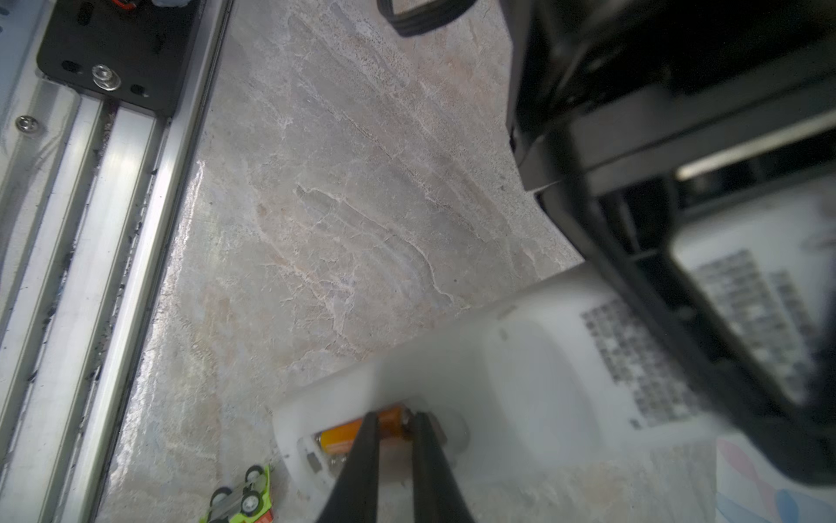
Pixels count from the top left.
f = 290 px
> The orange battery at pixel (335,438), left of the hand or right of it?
left
